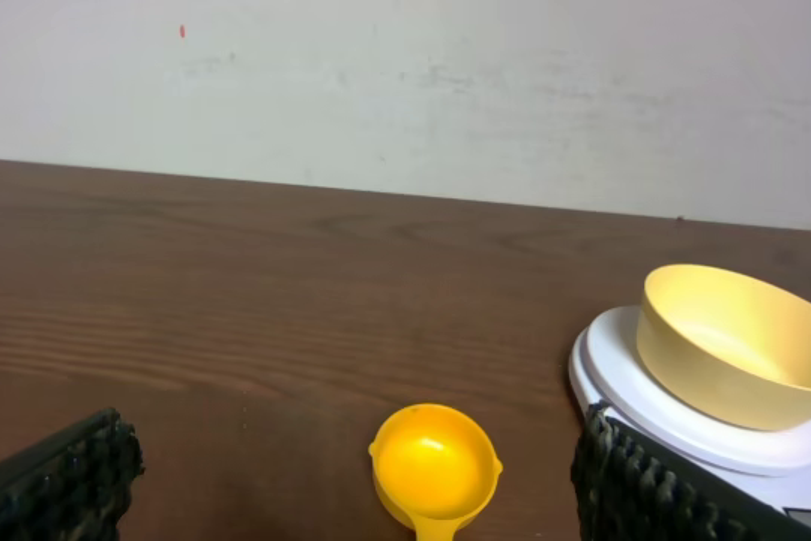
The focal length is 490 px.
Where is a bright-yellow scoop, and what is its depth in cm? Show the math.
Location: (437, 466)
Endpoints: (388, 510), (475, 423)
Size in pixels = √((475 - 388)² + (510 - 423)²) = 123 px
Physical size ≈ 6.6 cm
Distance from the camera = focal length · physical size / size in pixels = 490 · 6.6 / 123 = 26.3 cm
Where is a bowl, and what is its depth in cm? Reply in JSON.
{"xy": [735, 338], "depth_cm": 33.5}
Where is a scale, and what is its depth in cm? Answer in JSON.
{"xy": [778, 465], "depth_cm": 26.5}
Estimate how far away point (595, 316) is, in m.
0.423
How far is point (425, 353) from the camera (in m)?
0.363
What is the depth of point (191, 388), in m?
0.315
